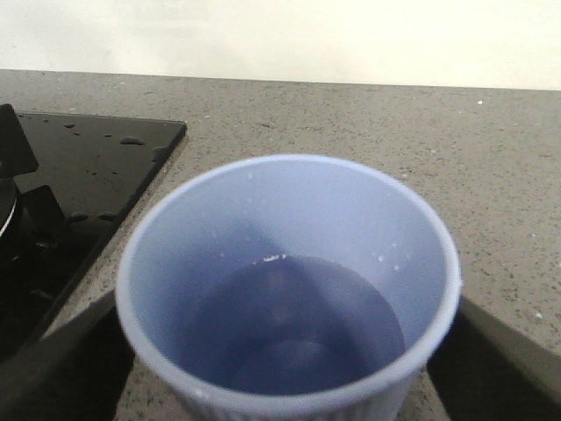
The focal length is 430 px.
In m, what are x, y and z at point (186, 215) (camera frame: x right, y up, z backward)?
(-0.030, -0.004, -0.132)

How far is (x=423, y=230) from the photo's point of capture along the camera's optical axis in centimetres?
11.8

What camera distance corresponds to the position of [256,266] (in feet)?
0.514

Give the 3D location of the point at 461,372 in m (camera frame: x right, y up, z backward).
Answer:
(0.038, -0.036, -0.092)

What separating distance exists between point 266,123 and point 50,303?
0.218 metres

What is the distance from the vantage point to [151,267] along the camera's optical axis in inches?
4.64

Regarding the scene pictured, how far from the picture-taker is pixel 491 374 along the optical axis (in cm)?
8.2

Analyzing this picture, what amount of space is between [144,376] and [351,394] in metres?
0.146

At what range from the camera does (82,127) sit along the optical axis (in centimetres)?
36.6

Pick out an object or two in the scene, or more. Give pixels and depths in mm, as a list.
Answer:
- light blue ribbed cup (289, 290): 160 mm

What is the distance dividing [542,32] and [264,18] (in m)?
0.238

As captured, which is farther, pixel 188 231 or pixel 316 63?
pixel 316 63

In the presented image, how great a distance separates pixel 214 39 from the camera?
423 millimetres

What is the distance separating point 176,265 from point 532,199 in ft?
0.811

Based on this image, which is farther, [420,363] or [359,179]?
[359,179]

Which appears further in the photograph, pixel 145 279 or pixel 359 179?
pixel 359 179

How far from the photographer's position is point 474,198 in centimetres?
28.4

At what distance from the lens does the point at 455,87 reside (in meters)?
0.406
